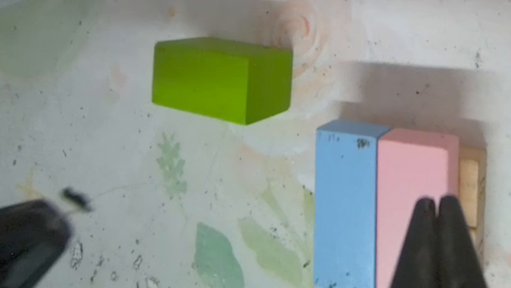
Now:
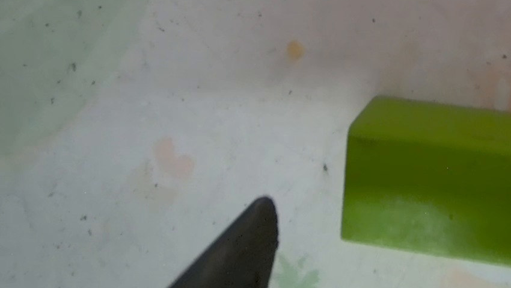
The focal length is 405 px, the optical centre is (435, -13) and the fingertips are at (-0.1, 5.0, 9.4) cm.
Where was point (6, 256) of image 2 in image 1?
[50, 129]
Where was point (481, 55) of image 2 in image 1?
[256, 12]
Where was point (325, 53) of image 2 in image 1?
[185, 13]
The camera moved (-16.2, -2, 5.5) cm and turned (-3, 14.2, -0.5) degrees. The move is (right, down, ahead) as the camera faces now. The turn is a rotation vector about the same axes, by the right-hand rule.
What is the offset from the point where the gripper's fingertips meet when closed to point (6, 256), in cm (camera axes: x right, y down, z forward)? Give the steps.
Match in image 1: (50, 129)
Lens distortion: small
Corrected for the turn = (50, 129) rotated by (3, -14.2, 0.5) degrees = (-196, 146)
Shift in x = -196 - 6 = -202 px
Pixels from centre = -196 - 435 = -631 px
Depth = (focal length * move right - pixels from centre * move ahead) / shift = (405 * (-16.2) - (-631) * 5.5) / (-202) = (-6561 - (-3470.5)) / (-202) = -3090.5 / (-202) = 15.3 cm
Right of the camera ≈ -16.3 cm
Down from the camera ≈ 9.5 cm
From the fingertips = (right, down, depth) - fingertips = (-16.3, 9.5, 15.3) - (-0.1, 5.0, 9.4) = (-16.2, 4.5, 5.9) cm
Between the fingers? no
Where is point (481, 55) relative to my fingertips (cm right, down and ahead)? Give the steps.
Match in image 1: (256, 12)
Lens distortion: small
Corrected for the turn = (256, 12) rotated by (3, -14.2, 0.5) degrees = (118, -9)
Shift in x = 118 - 481 = -363 px
Pixels from centre = 118 - 435 = -317 px
Depth = (focal length * move right - pixels from centre * move ahead) / shift = (405 * (-16.2) - (-317) * 5.5) / (-363) = (-6561 - (-1743.5)) / (-363) = -4817.5 / (-363) = 13.3 cm
Right of the camera = (x - centre x) * depth / focal length = (481 - 435) * 13.3 / 405 = 1.5 cm
Down from the camera = (y - centre y) * depth / focal length = (55 - (-13)) * 13.3 / 405 = 2.2 cm
From the fingertips = (right, down, depth) - fingertips = (1.5, 2.2, 13.3) - (-0.1, 5.0, 9.4) = (1.6, -2.8, 3.9) cm
Between the fingers? no
